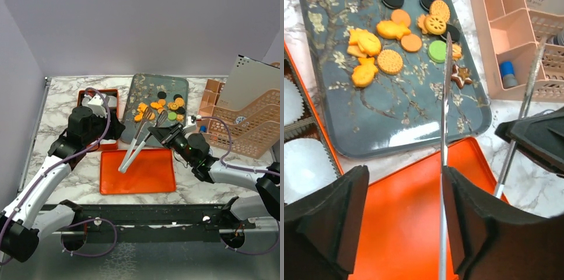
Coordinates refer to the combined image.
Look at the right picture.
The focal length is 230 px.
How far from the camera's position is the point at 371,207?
13.67 inches

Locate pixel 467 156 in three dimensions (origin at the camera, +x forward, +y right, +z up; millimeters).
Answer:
(431, 81, -31)

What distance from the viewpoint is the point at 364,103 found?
1.260ft

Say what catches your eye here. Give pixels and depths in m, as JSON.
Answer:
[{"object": "orange lid", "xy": [401, 222], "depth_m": 0.358}, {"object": "brown star", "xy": [462, 75], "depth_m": 0.454}]

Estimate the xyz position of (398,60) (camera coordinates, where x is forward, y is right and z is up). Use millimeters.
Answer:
(416, -46, 144)

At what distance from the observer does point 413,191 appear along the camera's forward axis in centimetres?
37.7

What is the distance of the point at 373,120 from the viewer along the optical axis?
1.253 feet

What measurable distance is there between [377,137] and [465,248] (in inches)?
12.13

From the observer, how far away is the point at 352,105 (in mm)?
376

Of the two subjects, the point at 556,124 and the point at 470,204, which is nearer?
the point at 470,204

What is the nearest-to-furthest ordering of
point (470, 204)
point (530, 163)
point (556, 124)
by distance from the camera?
point (470, 204)
point (556, 124)
point (530, 163)

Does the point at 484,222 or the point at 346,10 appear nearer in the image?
the point at 484,222

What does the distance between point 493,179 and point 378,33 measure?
13.71 inches

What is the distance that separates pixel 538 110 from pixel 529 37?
160mm

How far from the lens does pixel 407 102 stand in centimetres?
41.3

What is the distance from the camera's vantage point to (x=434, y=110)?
0.430m

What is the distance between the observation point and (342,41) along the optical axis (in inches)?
15.76

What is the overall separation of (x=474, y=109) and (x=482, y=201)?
39.3cm
